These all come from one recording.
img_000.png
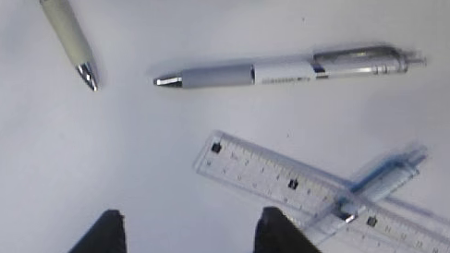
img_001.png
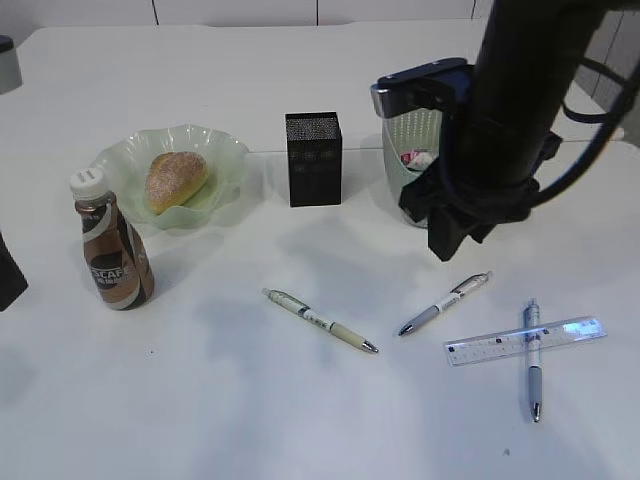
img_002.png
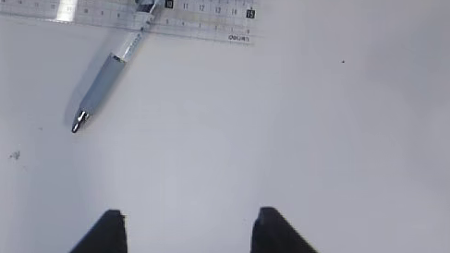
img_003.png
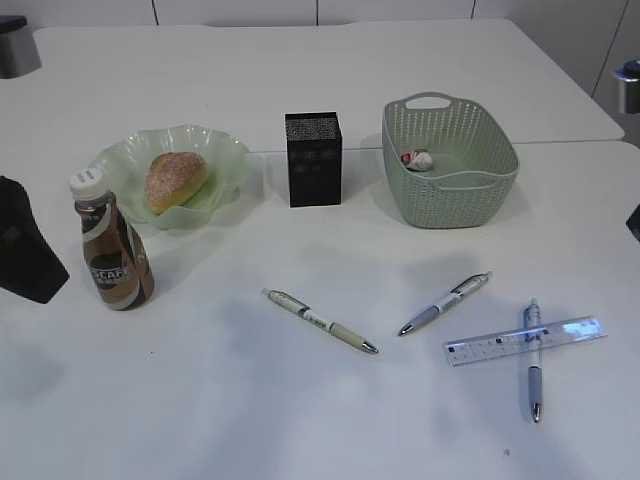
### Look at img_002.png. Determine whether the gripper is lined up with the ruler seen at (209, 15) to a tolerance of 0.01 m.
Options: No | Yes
No

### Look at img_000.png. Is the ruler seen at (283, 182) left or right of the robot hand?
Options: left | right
right

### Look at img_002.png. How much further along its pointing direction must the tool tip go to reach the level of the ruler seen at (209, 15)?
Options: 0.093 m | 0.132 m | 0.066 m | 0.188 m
0.188 m

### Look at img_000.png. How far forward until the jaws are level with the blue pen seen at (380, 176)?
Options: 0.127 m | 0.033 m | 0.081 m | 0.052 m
0.127 m

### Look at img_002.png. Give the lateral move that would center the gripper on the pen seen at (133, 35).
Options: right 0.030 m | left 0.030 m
left 0.030 m

